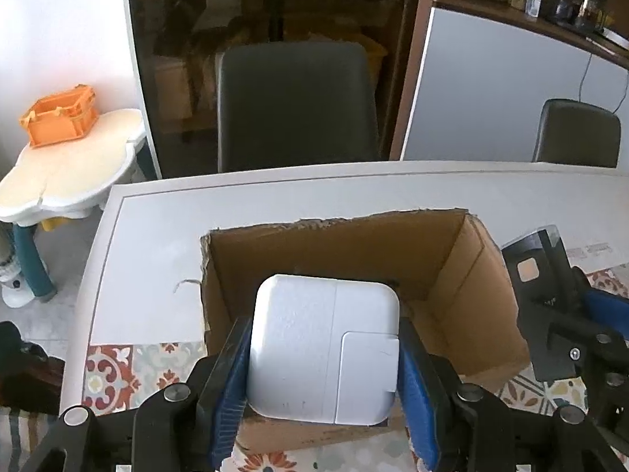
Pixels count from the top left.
Prompt: If the robot picked up the white square power adapter and carried it to the open cardboard box at (448, 248), would that object end up farther from the camera or closer to it than where it started?
Response: farther

Prompt: Check this for me: is the white square power adapter narrower than 8.9 cm? (yes/no)
Response: Yes

Prompt: Which direction in the image, down or up, should the open cardboard box at (448, 248) be moved toward the white square power adapter?
Response: down

Prompt: With the open cardboard box at (448, 248) as the goal, is the required motion of the white square power adapter to the left or to the right in the image?
Response: right

